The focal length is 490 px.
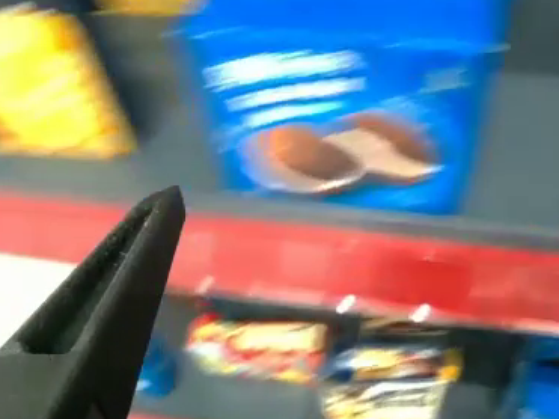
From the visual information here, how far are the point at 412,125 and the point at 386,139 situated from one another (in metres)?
0.013

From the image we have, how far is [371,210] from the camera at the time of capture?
0.230m

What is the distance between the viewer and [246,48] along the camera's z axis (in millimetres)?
186

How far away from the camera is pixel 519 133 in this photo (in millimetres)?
248

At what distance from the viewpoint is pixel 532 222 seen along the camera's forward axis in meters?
0.212

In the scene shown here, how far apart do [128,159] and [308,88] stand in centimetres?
12.6

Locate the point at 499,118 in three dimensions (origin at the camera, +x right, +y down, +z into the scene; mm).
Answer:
(119, -50, 257)

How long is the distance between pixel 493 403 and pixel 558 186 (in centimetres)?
39.6

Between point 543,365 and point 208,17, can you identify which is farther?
point 543,365

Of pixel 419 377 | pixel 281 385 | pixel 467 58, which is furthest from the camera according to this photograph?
pixel 281 385

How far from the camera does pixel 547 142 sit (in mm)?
242

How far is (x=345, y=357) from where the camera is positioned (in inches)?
17.60

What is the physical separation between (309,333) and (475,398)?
207 mm

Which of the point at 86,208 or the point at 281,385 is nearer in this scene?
the point at 86,208

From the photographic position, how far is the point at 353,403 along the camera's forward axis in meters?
0.452

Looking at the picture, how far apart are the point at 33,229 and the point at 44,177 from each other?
1.24 inches

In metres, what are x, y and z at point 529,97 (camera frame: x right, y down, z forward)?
(0.141, -0.063, 0.265)

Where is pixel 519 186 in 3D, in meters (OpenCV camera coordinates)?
(0.116, -0.011, 0.226)

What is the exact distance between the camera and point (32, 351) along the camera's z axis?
0.274 ft

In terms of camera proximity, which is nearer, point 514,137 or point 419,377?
point 514,137

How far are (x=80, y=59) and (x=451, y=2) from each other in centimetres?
16.6

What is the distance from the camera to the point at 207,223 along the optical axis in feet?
0.816

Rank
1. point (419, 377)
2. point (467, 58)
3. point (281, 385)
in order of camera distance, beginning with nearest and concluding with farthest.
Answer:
point (467, 58) < point (419, 377) < point (281, 385)
